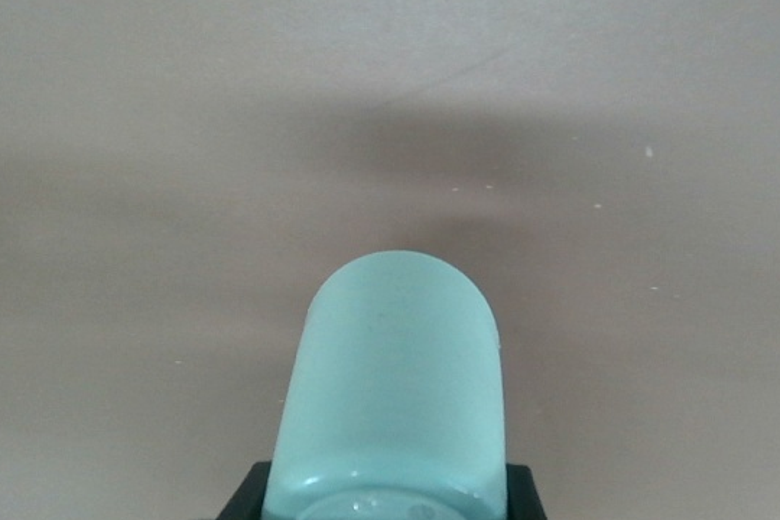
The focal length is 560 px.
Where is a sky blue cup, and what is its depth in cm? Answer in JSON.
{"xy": [386, 509], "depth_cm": 11.5}
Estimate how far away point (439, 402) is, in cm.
13.0
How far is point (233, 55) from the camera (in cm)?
28.5
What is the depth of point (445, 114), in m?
0.293
